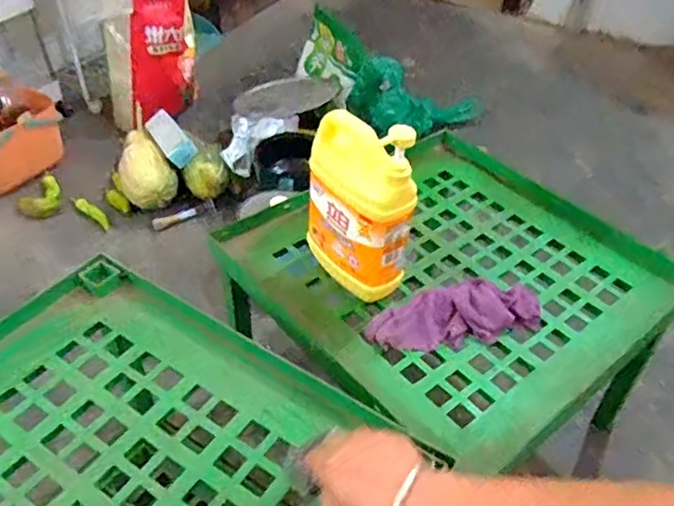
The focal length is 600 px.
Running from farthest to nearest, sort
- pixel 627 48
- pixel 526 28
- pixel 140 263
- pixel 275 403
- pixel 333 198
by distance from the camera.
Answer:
pixel 526 28 → pixel 627 48 → pixel 140 263 → pixel 333 198 → pixel 275 403

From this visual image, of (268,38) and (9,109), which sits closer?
(9,109)

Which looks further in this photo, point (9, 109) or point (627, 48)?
point (627, 48)

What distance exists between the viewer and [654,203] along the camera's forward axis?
1511 millimetres

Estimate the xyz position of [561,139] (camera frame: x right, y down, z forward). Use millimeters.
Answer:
(633, -318, 1671)

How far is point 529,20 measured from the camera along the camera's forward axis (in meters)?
2.39

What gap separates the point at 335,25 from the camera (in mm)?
1621

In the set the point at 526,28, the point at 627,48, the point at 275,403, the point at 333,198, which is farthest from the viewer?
the point at 526,28

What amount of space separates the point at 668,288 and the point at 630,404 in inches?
12.48

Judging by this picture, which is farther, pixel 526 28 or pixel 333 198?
pixel 526 28

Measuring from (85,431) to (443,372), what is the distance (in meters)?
0.40

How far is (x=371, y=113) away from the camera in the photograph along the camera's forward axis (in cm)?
164.9

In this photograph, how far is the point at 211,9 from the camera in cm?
212.0

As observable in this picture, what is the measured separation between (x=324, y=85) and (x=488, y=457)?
1230mm

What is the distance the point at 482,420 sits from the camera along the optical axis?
67.0 centimetres

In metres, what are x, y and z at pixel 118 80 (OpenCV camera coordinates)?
(-0.568, -0.449, 1.585)

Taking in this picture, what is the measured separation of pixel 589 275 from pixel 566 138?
3.028 feet

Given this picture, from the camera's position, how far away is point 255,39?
220.2cm

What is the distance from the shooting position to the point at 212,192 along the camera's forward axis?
140.3 cm

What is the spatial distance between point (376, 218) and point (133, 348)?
31.5 cm

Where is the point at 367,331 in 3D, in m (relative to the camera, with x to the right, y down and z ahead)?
(0.039, 0.100, 0.762)

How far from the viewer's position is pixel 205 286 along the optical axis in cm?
124.6

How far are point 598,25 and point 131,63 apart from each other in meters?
1.83
